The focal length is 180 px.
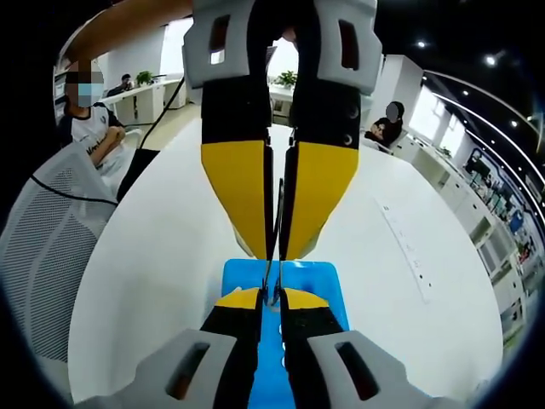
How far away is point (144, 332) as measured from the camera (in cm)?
12.7

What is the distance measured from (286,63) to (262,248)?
393.5 centimetres

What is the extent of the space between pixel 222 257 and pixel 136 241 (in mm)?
140

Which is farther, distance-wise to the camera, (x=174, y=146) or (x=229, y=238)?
(x=174, y=146)

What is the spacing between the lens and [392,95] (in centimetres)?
275.1

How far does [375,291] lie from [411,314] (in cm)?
9.1

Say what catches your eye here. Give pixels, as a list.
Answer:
- tweezers (279, 212)

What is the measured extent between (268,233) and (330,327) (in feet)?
0.164

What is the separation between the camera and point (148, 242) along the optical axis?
0.707ft

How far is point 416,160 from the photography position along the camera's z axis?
2.169 metres

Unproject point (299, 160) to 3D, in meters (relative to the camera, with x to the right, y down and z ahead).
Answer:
(0.008, -0.015, 0.056)

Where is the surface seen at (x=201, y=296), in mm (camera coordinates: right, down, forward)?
(-87, 106, 183)

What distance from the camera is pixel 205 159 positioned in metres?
0.055

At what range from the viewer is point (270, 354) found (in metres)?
0.147

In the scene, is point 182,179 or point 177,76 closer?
point 182,179

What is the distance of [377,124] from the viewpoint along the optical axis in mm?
1827

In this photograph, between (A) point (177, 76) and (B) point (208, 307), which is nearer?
(B) point (208, 307)

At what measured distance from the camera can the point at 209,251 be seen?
233 mm
